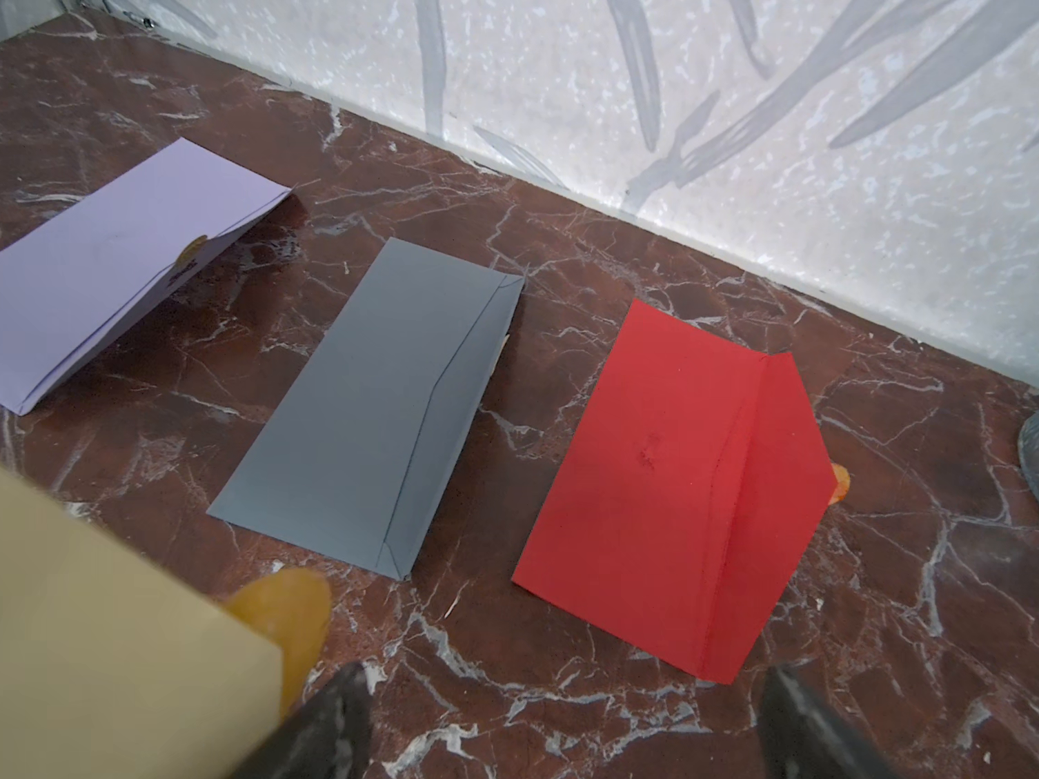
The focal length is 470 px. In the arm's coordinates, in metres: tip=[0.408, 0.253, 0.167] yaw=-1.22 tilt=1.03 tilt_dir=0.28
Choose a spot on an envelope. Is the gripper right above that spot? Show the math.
Envelope: pixel (339, 478)
Spot straight below the gripper: (529, 710)
Error right in the image ≈ -0.115 m
Error up in the image ≈ 0.106 m
Image right, in the arm's axes = (cos(yaw), sin(yaw)) = (cos(-1.22), sin(-1.22)) = (0.344, -0.939)
Image up, in the arm's axes = (-sin(yaw), cos(yaw)) = (0.939, 0.344)
Move = error right × image right + error up × image up = -0.115 × (0.344, -0.939) + 0.106 × (0.939, 0.344) = (0.060, 0.144) m
New position = tip + move = (0.408, 0.253) + (0.060, 0.144) = (0.468, 0.397) m
Length of the move = √(0.060² + 0.144²) = 0.156 m
Lined up (within 0.02 m)? 0.156 ≥ 0.02, so no
